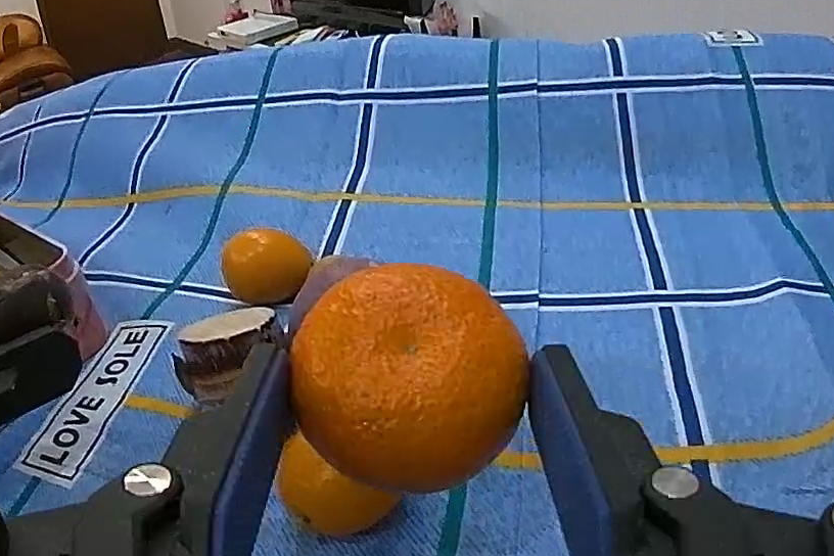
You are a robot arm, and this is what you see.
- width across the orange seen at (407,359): 4.4 cm.
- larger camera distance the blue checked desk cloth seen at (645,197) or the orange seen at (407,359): The blue checked desk cloth.
